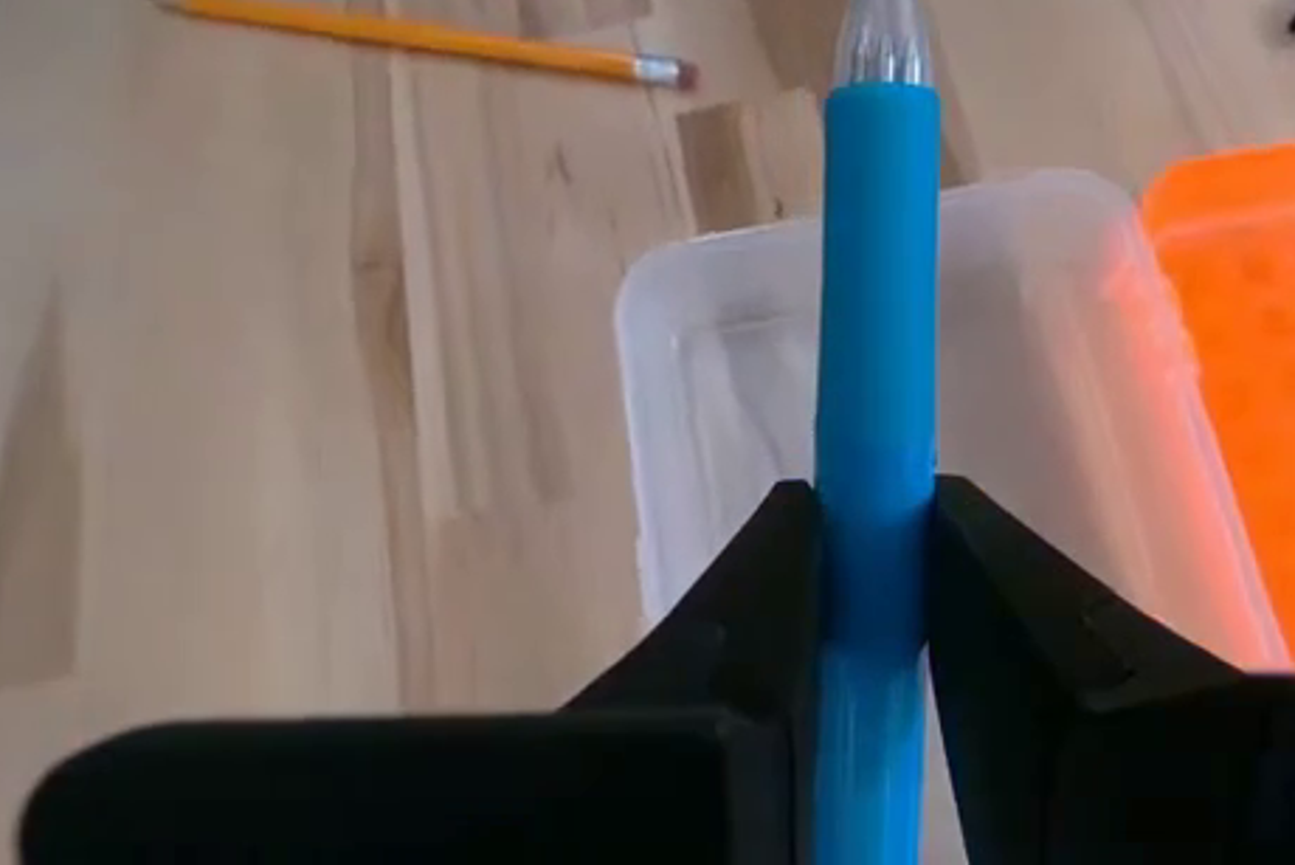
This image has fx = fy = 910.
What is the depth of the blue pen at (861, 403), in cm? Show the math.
Real size ≈ 1.2 cm
Endpoints: (817, 403), (932, 405)
Size in pixels = sqrt((932 - 817)^2 + (405 - 403)^2) = 115 px
Distance from the camera = focal length * real size / size in pixels = 910 * 1.2 / 115 = 9.5 cm
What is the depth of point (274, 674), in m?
0.230
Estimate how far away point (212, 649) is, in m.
0.233
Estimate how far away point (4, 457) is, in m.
0.253
